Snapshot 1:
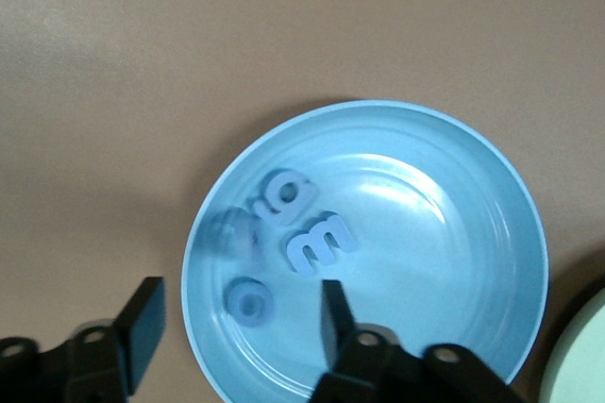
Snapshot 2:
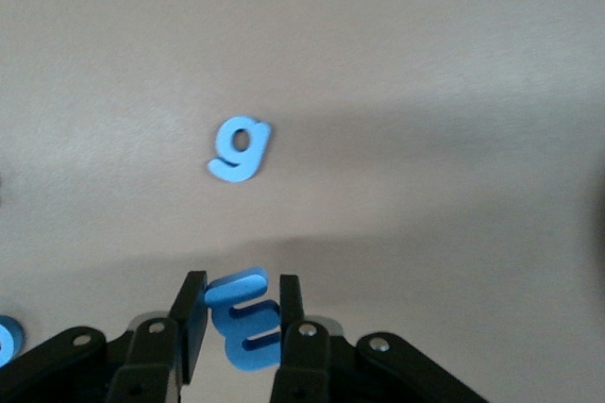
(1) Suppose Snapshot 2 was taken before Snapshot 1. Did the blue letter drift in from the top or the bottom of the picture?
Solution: The top.
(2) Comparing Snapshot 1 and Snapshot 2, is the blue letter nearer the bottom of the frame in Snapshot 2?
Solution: No.
